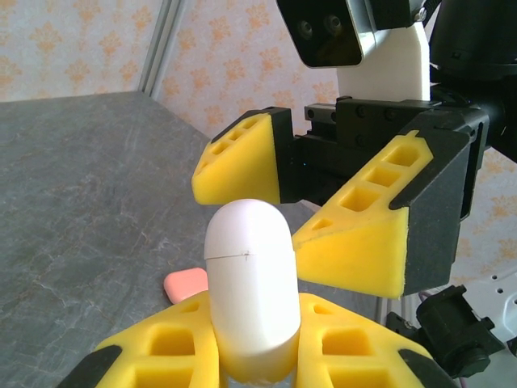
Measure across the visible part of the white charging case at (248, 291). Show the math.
Actual size ≈ 2.0 cm
Opposite edges: (208, 296), (297, 286)
Size in the image = √((297 − 208)² + (296 − 286)²) = 90 px
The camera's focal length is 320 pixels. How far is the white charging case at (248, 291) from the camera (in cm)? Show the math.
Distance from the camera = focal length × actual size / size in the image = 320 × 2.0 / 90 = 7.1 cm
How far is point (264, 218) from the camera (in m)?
0.072
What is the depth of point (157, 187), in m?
0.531
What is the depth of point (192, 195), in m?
0.560
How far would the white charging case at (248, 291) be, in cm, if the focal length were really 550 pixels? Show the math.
Distance from the camera = focal length × actual size / size in the image = 550 × 2.0 / 90 = 12.2 cm
